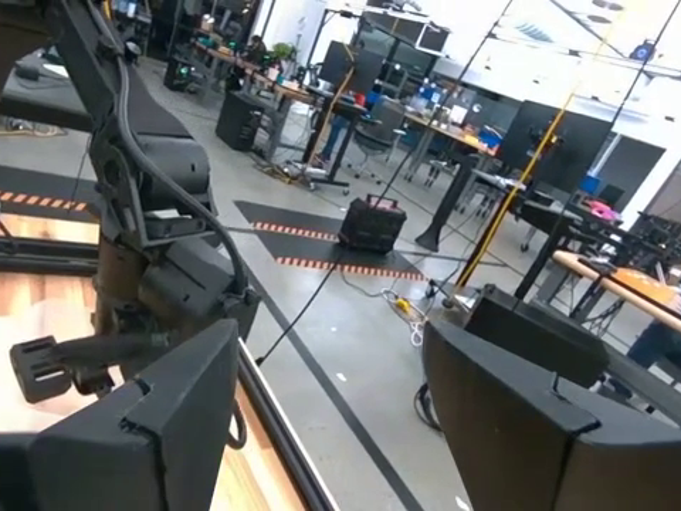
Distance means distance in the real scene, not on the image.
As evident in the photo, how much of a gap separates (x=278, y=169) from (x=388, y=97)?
151.9cm

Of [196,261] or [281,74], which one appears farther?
[281,74]

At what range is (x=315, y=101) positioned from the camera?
15.192 ft

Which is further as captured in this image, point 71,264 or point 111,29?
point 71,264

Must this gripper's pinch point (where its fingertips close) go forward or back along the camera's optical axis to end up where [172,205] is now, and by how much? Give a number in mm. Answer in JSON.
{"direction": "forward", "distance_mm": 220}

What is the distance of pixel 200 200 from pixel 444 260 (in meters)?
4.281

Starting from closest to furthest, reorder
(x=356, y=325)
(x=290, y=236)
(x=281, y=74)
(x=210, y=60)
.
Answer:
1. (x=356, y=325)
2. (x=290, y=236)
3. (x=281, y=74)
4. (x=210, y=60)

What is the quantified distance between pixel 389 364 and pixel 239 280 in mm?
2300

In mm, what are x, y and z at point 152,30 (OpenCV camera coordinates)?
(-2286, -2739, 5413)

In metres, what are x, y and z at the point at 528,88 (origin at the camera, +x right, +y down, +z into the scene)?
(1.944, -1.740, 5.048)

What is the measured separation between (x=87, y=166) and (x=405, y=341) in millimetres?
2524

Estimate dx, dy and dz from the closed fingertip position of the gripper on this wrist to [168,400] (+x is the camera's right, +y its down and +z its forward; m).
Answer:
(-0.024, 0.002, -0.045)

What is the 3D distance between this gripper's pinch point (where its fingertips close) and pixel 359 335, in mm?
2579

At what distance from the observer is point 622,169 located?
474.5 cm

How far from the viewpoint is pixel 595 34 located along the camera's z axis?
477.0 cm

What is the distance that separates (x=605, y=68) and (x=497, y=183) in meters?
2.821

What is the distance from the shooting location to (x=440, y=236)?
507.3cm

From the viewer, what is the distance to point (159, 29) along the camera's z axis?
541.2cm

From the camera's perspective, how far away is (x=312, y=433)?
1.828m

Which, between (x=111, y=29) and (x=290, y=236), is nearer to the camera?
(x=111, y=29)

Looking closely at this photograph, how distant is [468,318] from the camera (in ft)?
7.876

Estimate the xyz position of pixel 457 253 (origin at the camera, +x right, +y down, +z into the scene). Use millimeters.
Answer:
(1160, -21, 4800)

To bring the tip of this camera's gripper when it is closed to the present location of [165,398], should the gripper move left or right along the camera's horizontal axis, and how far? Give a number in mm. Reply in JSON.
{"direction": "left", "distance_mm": 24}

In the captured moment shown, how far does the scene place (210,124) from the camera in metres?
5.412

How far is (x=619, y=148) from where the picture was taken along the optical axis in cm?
477.1

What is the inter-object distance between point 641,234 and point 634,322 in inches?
57.81

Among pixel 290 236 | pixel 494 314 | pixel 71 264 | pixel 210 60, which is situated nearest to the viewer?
pixel 71 264
